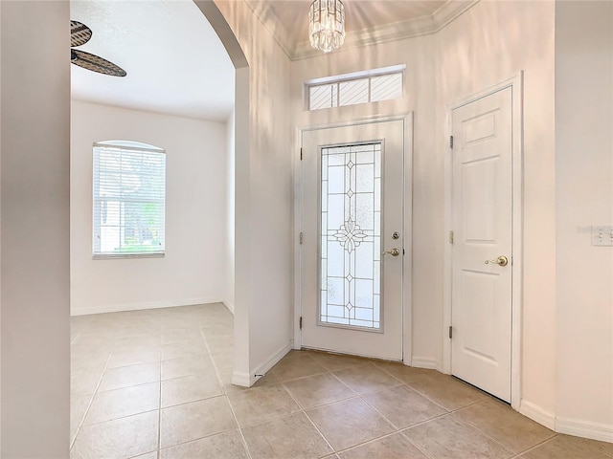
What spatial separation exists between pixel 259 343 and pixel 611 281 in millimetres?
2239

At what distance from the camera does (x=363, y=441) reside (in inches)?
67.8

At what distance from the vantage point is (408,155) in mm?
2629

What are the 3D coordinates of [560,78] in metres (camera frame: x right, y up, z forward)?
(1.43, 0.85, 1.80)

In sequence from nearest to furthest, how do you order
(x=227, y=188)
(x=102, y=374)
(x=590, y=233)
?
(x=590, y=233) < (x=102, y=374) < (x=227, y=188)

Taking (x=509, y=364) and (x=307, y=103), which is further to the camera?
(x=307, y=103)

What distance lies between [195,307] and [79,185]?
7.39 feet

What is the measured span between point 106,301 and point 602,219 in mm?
5167

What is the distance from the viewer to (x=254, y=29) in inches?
93.7

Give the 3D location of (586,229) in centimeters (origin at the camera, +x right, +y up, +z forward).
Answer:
(156, 0, 178)

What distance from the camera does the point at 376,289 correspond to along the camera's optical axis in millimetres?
2760

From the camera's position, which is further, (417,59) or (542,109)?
(417,59)

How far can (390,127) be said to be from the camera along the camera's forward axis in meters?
2.68

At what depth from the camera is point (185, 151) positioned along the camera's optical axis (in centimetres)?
477

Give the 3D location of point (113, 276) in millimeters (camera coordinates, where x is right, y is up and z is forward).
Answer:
(-2648, -650, 4391)

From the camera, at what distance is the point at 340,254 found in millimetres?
2871

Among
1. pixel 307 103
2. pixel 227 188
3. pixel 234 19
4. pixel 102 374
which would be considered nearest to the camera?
pixel 234 19

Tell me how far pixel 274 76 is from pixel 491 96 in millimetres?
1659

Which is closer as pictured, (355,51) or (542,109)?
(542,109)

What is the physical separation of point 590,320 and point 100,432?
280 cm

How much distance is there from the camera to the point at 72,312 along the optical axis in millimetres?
4168

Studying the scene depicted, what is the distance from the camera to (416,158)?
262 cm

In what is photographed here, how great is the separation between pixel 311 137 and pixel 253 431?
2301mm
